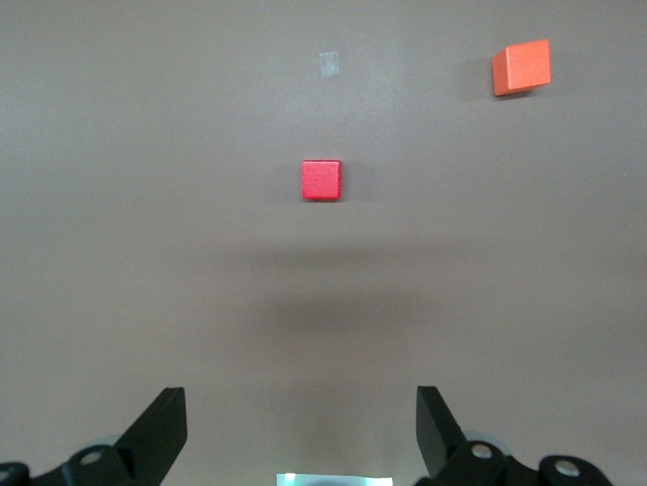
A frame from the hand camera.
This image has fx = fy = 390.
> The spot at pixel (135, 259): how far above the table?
0 millimetres
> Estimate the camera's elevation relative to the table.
548 millimetres
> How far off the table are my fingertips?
403 millimetres
